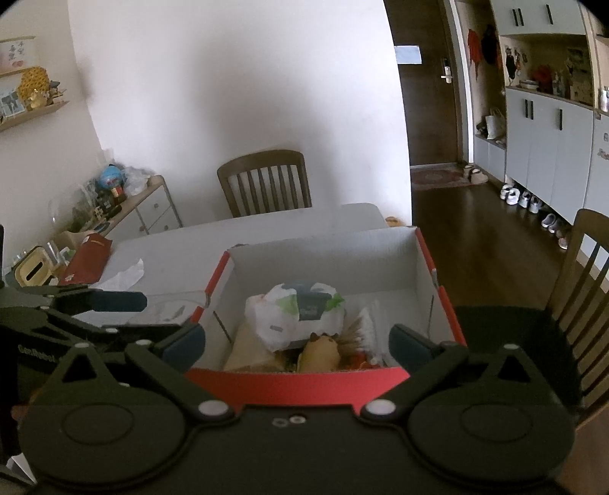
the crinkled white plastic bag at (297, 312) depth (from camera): 0.30m
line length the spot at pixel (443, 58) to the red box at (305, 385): 3.21m
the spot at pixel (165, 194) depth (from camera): 1.40m
